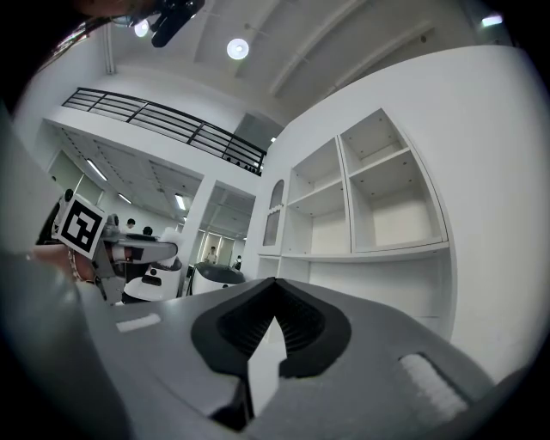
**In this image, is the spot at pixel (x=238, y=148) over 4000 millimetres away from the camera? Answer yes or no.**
no

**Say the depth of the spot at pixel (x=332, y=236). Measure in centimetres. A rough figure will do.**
~74 centimetres

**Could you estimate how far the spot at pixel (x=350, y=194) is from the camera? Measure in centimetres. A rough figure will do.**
~46 centimetres

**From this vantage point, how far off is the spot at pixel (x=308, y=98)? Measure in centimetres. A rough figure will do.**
~325 centimetres

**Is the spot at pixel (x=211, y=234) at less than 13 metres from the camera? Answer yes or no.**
yes

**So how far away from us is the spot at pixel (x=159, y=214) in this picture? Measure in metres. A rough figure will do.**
~4.77 metres

